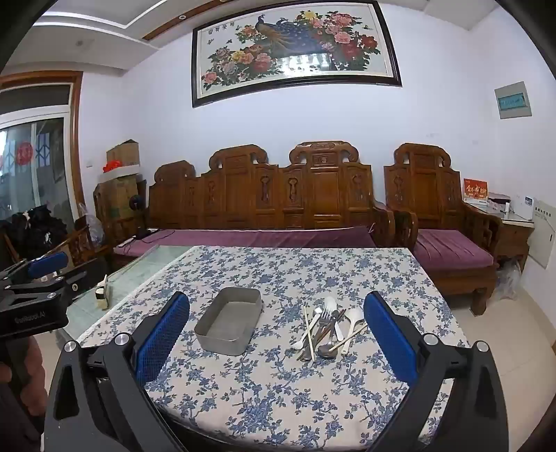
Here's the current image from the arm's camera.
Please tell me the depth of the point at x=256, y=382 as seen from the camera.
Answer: around 35.3 centimeters
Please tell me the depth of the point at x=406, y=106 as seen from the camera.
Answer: around 121.3 centimeters
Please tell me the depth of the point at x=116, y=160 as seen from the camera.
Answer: around 174.8 centimeters
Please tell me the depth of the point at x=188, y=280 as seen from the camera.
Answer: around 76.6 centimeters
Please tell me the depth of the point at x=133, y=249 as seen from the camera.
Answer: around 141.7 centimeters
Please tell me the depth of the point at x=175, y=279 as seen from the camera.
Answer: around 76.9 centimeters
